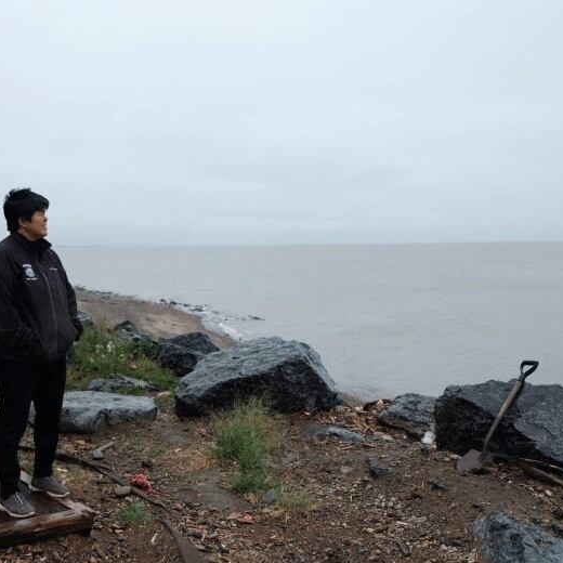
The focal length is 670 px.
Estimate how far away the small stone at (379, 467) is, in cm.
630.9
